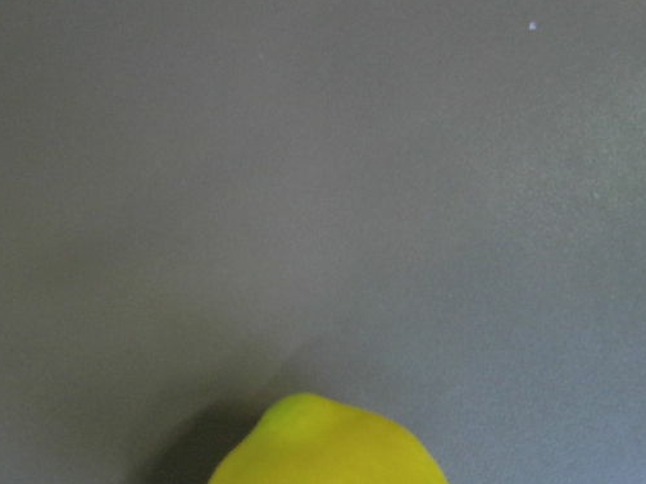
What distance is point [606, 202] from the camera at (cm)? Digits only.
18.4

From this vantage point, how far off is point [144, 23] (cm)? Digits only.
17.2

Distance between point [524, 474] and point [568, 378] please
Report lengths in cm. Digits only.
3.2

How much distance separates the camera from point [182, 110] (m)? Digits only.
0.172

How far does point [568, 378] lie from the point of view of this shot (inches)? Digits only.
7.1

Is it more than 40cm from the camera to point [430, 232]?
no

